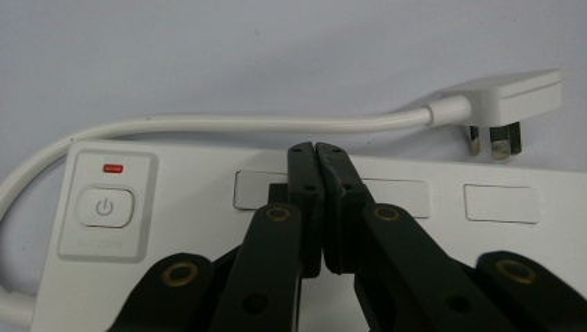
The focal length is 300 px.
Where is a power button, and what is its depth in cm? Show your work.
Pixel: (104, 204)
Edge pixels: (78, 206), (133, 209)
Size in the image = √((133 - 78)² + (209 - 206)²) = 55 px
Physical size ≈ 1.9 cm
Depth = focal length × physical size / size in the image = 300 × 1.9 / 55 = 10.4 cm
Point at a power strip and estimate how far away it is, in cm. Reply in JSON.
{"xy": [176, 194], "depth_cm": 11.0}
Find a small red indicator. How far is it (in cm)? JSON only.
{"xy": [115, 169], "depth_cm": 10.8}
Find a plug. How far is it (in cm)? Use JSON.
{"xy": [512, 97], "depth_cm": 11.9}
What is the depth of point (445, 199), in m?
0.118
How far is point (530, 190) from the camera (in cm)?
12.1
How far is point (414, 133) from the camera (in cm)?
15.2
